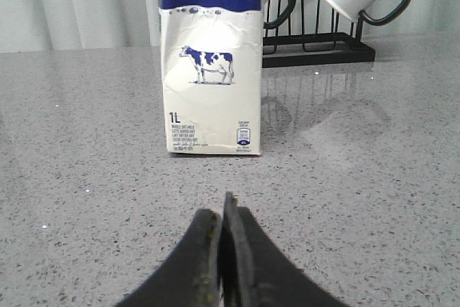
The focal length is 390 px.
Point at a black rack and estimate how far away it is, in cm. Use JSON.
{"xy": [330, 46], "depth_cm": 62.1}
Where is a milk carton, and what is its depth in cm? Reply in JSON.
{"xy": [209, 8], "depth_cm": 26.3}
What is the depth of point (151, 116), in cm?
40.0
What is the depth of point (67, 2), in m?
0.665
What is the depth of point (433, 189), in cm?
26.0
